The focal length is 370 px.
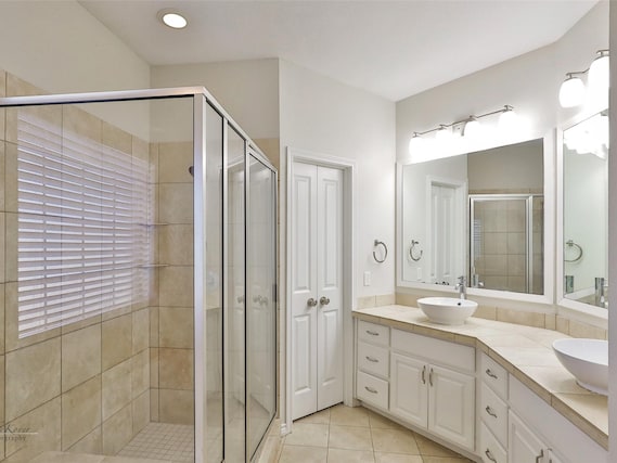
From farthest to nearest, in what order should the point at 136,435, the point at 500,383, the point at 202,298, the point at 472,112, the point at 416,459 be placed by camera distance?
the point at 472,112 > the point at 416,459 > the point at 500,383 > the point at 136,435 > the point at 202,298

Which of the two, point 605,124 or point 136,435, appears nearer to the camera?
point 136,435

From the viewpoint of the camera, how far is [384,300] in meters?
3.26

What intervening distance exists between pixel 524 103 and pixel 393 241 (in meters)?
1.42

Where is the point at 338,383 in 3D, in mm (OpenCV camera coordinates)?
(248, 1254, 3074)

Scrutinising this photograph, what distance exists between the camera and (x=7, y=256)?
4.72 feet

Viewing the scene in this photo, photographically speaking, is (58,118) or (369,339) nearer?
(58,118)

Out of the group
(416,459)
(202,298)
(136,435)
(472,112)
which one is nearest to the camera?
(202,298)

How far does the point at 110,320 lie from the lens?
5.44 ft

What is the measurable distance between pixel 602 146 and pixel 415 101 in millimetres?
1530

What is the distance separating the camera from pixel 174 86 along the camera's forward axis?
2.65 metres

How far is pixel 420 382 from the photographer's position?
8.42 ft

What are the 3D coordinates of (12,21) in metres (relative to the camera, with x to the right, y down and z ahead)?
(-1.27, -0.90, 1.55)

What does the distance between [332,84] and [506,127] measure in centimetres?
132

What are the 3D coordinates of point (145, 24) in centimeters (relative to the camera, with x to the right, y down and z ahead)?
(-96, -122, 214)

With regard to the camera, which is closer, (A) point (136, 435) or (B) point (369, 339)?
(A) point (136, 435)

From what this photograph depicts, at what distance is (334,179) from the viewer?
3.08 metres

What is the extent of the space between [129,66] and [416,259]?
2.64m

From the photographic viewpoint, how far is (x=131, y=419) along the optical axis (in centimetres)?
166

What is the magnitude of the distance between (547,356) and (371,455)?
4.07ft

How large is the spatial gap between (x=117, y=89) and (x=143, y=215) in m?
1.22

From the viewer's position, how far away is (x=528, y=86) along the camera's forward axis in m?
2.57

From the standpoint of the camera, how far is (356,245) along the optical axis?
3.10 metres
